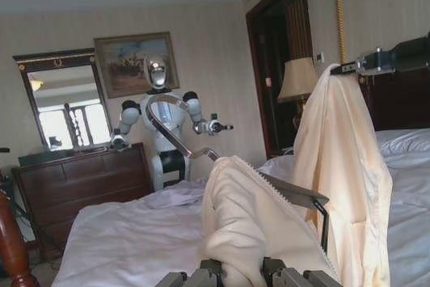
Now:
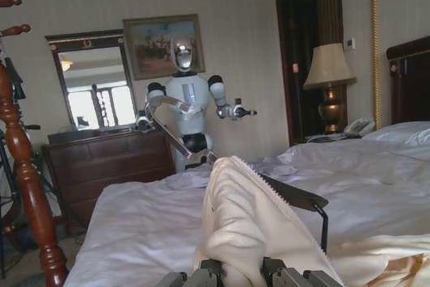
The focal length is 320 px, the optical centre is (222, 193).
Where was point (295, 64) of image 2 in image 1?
[268, 78]
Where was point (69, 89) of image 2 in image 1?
[40, 109]
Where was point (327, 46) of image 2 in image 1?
[298, 60]
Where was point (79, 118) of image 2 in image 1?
[51, 138]
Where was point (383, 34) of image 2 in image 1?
[349, 48]
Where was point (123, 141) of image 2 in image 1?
[98, 161]
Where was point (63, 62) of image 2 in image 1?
[33, 82]
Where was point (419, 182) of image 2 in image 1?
[396, 190]
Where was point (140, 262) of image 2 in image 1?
out of view
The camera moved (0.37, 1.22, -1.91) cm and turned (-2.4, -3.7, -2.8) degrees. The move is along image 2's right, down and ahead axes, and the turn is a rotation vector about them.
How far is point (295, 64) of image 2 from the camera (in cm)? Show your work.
In image 1: (268, 78)
Lens distortion: small
Without the rotation = (268, 78) rotated by (2.4, 3.7, 2.8) degrees = (296, 64)
Shift in x = 296 − 295 = 1 px, too small to triangulate
Estimated depth ≈ 374.0 cm
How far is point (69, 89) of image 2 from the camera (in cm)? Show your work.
In image 1: (40, 109)
Lens distortion: small
Without the rotation = (40, 109) rotated by (2.4, 3.7, 2.8) degrees = (69, 89)
Shift in x = 69 − 69 = 0 px, too small to triangulate
Estimated depth ≈ 323.8 cm
